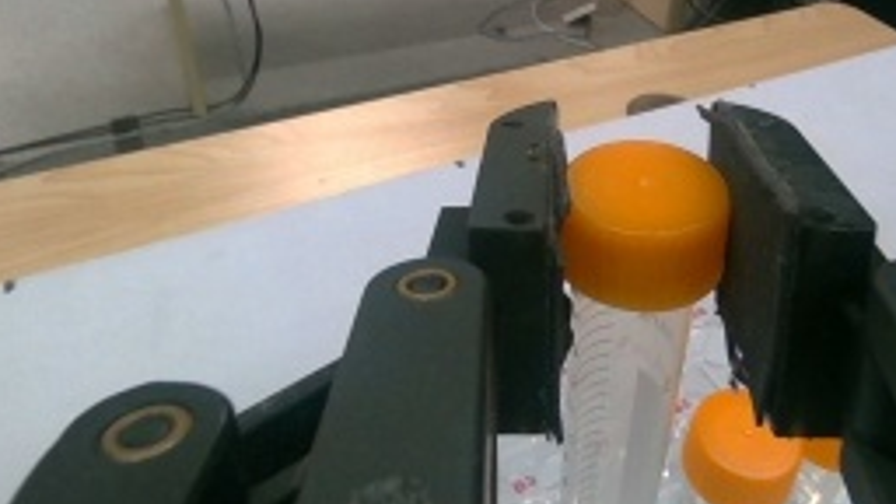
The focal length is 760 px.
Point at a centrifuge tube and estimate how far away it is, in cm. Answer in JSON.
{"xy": [677, 246], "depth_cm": 9.3}
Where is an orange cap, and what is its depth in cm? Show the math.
Position in the image: (743, 463)
Edge pixels: (693, 417), (785, 498)
Size in the image = sqrt((785 - 693)^2 + (498 - 417)^2) = 123 px
Real size: about 2.3 cm
Depth = focal length * real size / size in the image = 760 * 2.3 / 123 = 14.2 cm
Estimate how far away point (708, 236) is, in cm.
9.5
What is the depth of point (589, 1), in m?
2.166
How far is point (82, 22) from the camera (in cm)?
182.3
